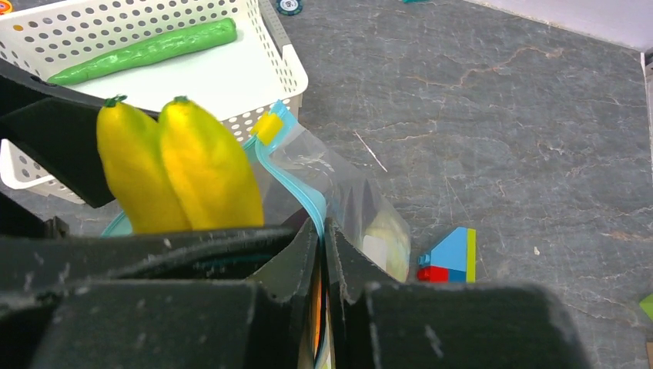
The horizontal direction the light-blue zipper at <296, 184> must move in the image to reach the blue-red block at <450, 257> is right.
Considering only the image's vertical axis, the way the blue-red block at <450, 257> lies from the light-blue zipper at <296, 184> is down.
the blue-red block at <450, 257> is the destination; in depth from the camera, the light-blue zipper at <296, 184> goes farther
